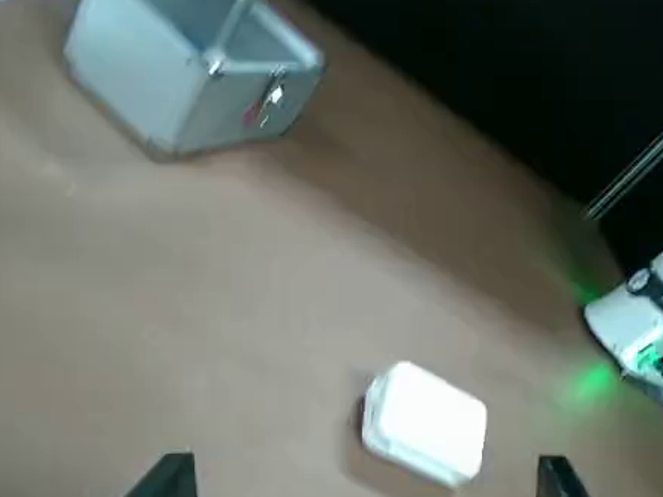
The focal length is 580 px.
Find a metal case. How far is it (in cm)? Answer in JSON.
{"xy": [180, 50], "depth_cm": 55.1}
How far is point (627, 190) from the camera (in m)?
1.57
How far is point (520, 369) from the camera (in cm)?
76.3
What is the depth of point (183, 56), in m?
0.55
